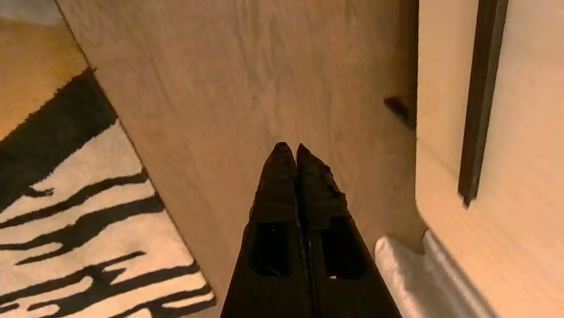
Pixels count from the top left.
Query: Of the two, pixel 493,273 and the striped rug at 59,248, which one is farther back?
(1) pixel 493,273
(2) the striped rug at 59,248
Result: (2)
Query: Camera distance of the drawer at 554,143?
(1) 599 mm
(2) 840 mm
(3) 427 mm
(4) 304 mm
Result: (4)
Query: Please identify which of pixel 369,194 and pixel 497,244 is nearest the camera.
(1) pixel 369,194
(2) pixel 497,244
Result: (2)
